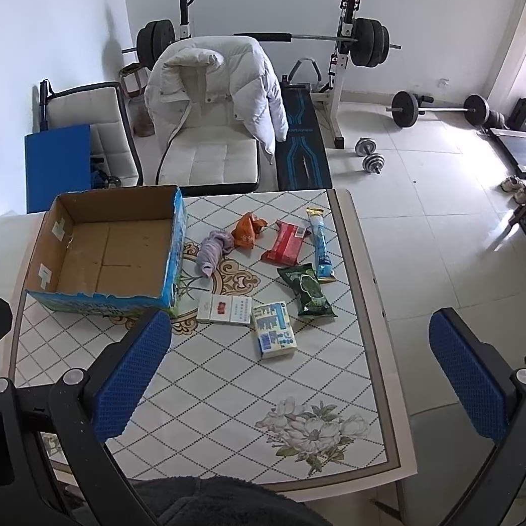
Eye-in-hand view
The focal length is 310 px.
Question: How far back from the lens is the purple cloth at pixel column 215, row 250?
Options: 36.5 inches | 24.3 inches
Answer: 24.3 inches

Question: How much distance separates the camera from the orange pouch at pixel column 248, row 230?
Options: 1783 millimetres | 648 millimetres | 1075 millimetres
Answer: 648 millimetres

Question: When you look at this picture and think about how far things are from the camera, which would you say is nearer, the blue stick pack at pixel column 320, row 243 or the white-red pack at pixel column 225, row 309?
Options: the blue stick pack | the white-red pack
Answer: the white-red pack

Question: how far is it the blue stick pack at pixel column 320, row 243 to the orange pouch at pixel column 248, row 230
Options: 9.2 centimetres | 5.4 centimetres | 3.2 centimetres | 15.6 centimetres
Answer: 15.6 centimetres

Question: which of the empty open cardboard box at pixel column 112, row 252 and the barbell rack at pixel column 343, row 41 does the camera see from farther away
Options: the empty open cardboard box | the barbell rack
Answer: the barbell rack

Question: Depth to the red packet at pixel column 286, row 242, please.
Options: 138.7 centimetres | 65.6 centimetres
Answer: 65.6 centimetres

